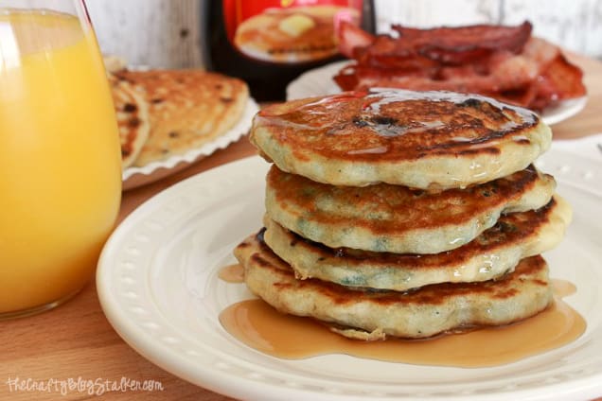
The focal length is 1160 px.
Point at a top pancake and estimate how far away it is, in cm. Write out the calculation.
Pixel: (398, 137)
Opposite edges: (251, 134), (549, 140)
Apparent size = √((549 − 251)² + (140 − 134)²) = 298 px
True size ≈ 10.3 cm
Depth = focal length × true size ÷ apparent size = 1160 × 10.3 ÷ 298 = 40.1 cm
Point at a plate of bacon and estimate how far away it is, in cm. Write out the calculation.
Pixel: (454, 67)
Opposite edges: (292, 81), (582, 73)
Apparent size = √((582 − 292)² + (81 − 73)²) = 290 px
True size ≈ 15.9 cm
Depth = focal length × true size ÷ apparent size = 1160 × 15.9 ÷ 290 = 63.6 cm
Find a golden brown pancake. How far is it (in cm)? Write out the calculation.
Pixel: (397, 305)
Opposite edges: (246, 283), (544, 305)
Apparent size = √((544 − 246)² + (305 − 283)²) = 299 px
True size ≈ 10.4 cm
Depth = focal length × true size ÷ apparent size = 1160 × 10.4 ÷ 299 = 40.3 cm
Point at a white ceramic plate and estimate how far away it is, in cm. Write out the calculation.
Pixel: (327, 86)
Opposite edges: (292, 80), (582, 109)
Apparent size = √((582 − 292)² + (109 − 80)²) = 291 px
True size ≈ 16.3 cm
Depth = focal length × true size ÷ apparent size = 1160 × 16.3 ÷ 291 = 65.0 cm
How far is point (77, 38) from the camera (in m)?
0.421
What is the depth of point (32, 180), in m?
0.412
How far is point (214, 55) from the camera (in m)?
0.697
